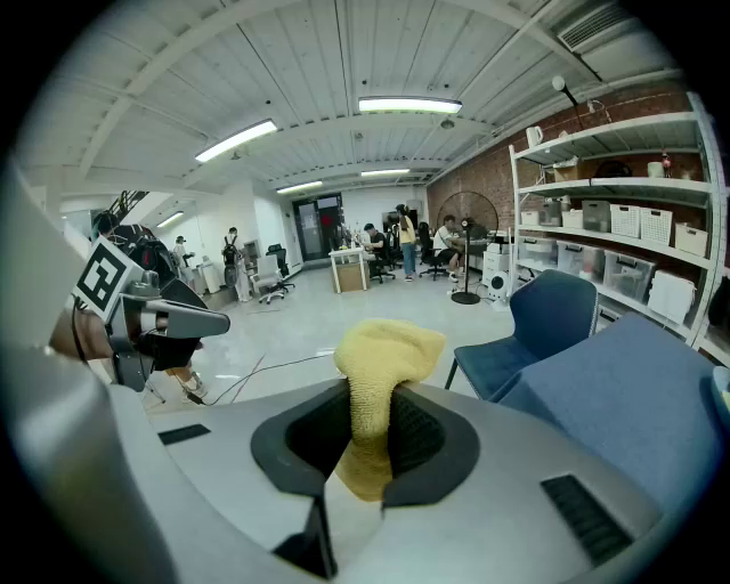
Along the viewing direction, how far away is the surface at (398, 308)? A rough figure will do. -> approximately 2.3 metres
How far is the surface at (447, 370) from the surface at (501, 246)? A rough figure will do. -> approximately 2.1 metres
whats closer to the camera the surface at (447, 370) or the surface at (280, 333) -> the surface at (447, 370)
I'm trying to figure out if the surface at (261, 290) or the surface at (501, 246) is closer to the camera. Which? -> the surface at (501, 246)
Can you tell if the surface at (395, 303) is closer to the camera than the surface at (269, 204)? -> yes
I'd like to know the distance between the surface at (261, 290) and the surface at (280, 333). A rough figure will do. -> approximately 2.3 metres
